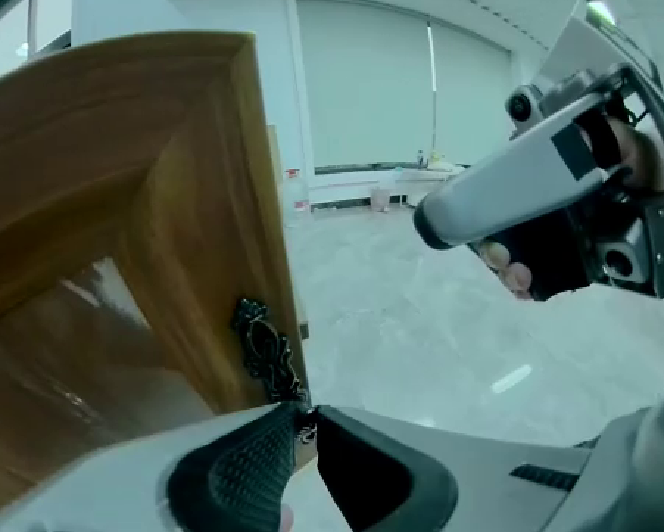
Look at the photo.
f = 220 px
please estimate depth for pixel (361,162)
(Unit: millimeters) Maybe 2659 mm.
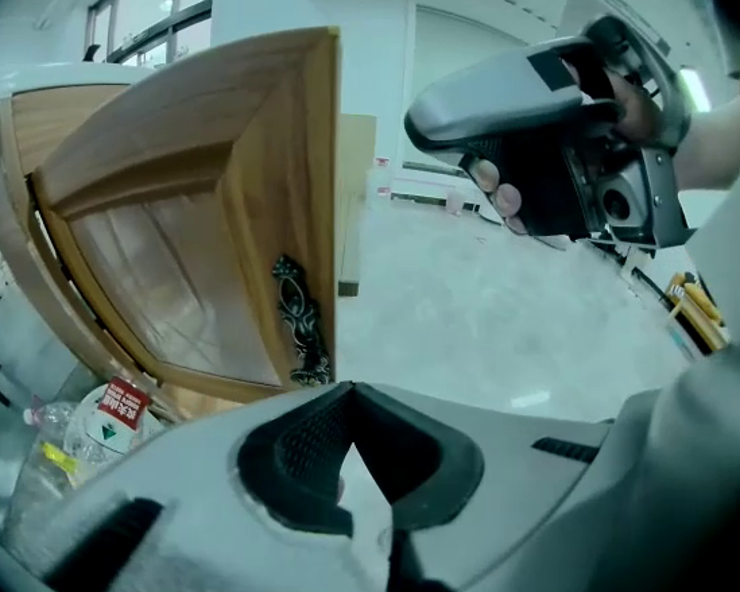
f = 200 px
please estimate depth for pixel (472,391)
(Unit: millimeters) Maybe 677 mm.
